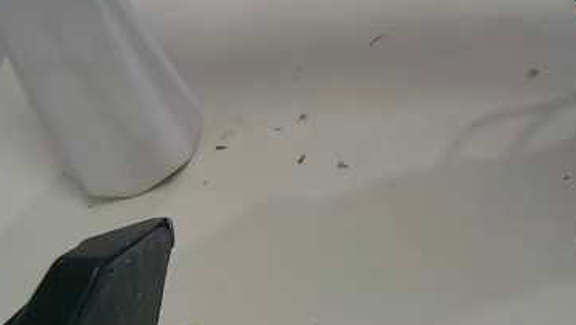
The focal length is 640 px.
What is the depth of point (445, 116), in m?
0.32
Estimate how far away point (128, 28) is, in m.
0.29
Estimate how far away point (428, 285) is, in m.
0.25
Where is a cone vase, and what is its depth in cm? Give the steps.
Location: (69, 44)
Opposite edges: (14, 66), (131, 7)
Size in the image = √((131 − 14)² + (66 − 7)²) = 131 px
Real size ≈ 5.9 cm
Depth = focal length × real size ÷ size in the image = 640 × 5.9 ÷ 131 = 28.8 cm
